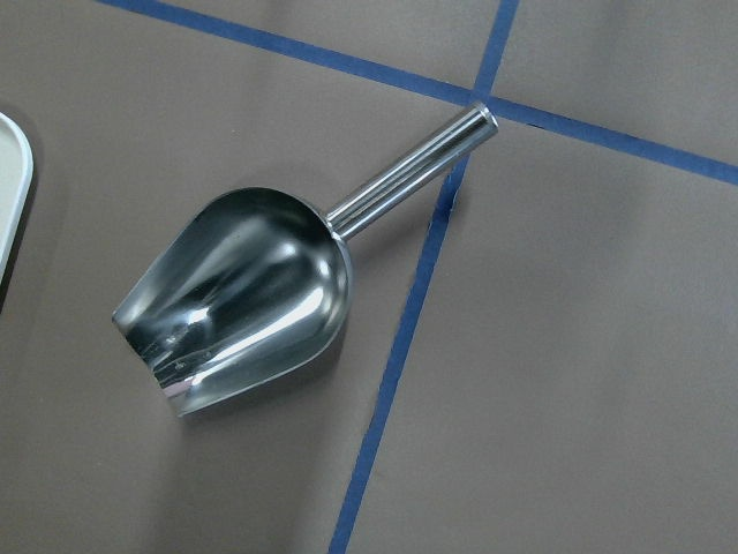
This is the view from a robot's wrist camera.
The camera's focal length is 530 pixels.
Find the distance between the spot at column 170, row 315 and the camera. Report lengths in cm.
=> 29.4 cm
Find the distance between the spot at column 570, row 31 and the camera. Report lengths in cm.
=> 30.1 cm
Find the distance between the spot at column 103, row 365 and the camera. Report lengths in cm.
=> 32.2 cm
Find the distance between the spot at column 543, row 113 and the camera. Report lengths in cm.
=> 30.3 cm
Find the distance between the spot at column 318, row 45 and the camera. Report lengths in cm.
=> 31.1 cm
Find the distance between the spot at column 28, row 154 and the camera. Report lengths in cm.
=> 31.2 cm
